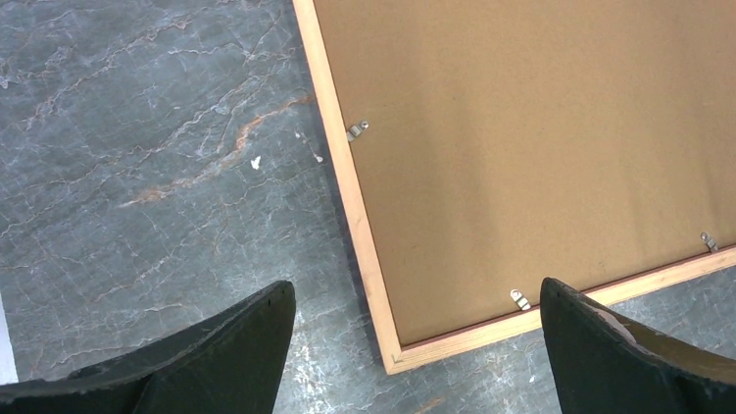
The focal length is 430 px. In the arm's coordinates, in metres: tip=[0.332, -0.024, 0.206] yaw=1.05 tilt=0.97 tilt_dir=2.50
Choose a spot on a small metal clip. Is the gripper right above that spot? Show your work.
Small metal clip: at (358, 128)
Where the gripper would land: (379, 279)
Error right in the picture ≈ -0.016 m
Error up in the picture ≈ 0.119 m
Picture right, in the arm's axes = (cos(yaw), sin(yaw)) = (cos(1.05), sin(1.05)) = (0.498, 0.867)
Picture up, in the arm's axes = (-sin(yaw), cos(yaw)) = (-0.867, 0.498)
Move = error right × picture right + error up × picture up = -0.016 × (0.498, 0.867) + 0.119 × (-0.867, 0.498) = (-0.111, 0.045) m
Target = tip + move = (0.332, -0.024) + (-0.111, 0.045) = (0.221, 0.021) m
Length of the move = √((-0.111)² + 0.045²) = 0.120 m
Lined up (within 0.02 m)? 0.120 ≥ 0.02, so no
